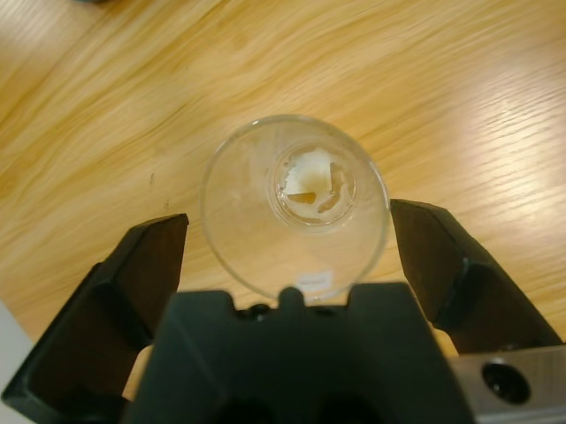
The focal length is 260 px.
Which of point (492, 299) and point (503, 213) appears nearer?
point (492, 299)

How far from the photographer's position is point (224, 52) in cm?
16.1

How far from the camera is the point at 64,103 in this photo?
7.78 inches

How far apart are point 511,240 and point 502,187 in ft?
0.113

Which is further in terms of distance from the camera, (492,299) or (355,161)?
(355,161)

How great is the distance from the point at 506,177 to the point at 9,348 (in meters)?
0.542

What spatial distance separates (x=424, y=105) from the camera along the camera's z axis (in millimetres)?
147

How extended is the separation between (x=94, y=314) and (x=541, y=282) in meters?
0.232

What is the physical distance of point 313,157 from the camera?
17.0 cm

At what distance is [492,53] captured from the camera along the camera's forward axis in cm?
13.2

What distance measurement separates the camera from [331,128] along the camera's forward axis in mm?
162

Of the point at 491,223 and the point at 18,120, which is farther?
the point at 18,120

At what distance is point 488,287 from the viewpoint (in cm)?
7.0

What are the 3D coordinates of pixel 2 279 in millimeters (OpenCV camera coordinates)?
(-337, 59, 296)

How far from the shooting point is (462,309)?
77 mm

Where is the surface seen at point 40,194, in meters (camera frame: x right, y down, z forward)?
(-0.227, -0.031, 0.235)
